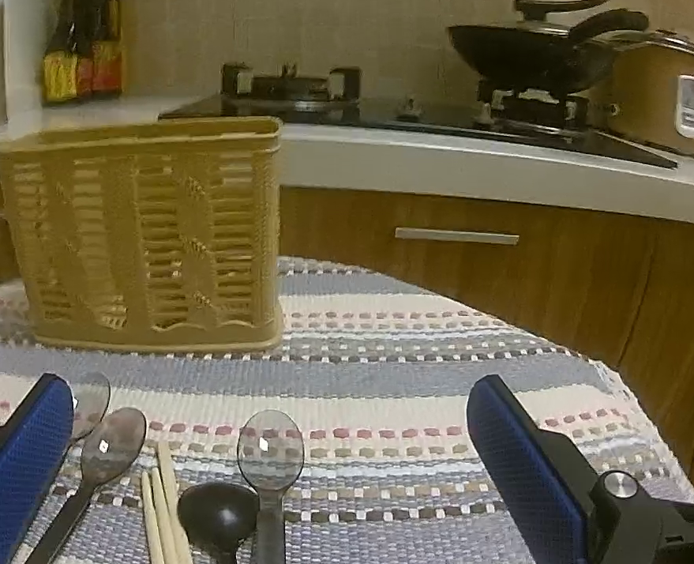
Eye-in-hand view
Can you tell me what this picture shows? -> A robot gripper reaches over a striped cloth holding spoons, pale sticks and a yellowish basket, with a kitchen counter, a stove and a black wok behind.
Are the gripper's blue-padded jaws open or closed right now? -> Open
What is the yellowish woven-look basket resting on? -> The basket is resting on a striped woven cloth.
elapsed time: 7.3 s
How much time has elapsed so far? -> The elapsed time is 7.3 s.
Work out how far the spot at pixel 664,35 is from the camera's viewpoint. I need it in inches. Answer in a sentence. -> Seen from the camera, the spot at pixel 664,35 lies at a depth of 30.1 inches.
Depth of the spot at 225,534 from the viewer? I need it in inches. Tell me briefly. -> The depth at the spot at 225,534 is 7.5 inches.
